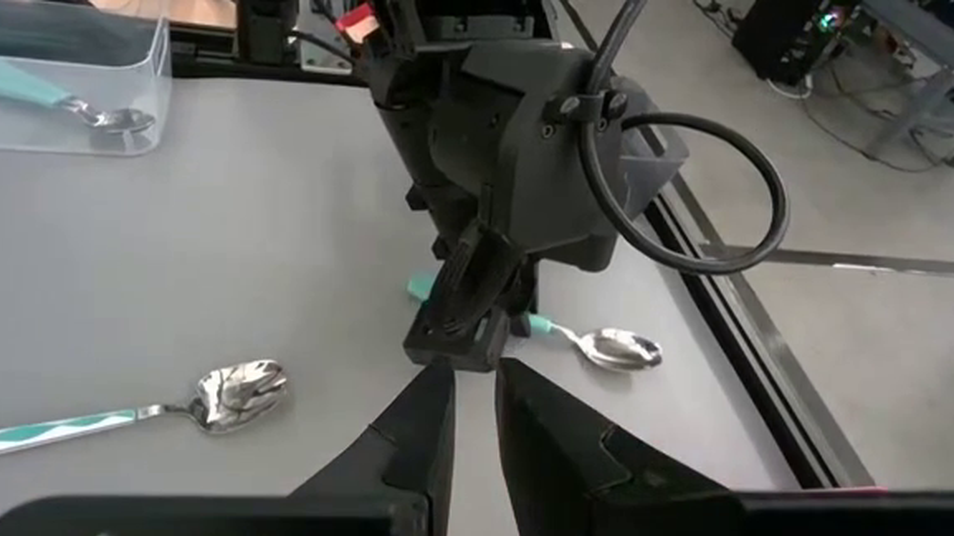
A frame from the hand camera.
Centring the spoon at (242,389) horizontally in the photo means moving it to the right.
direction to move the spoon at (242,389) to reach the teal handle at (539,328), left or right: right
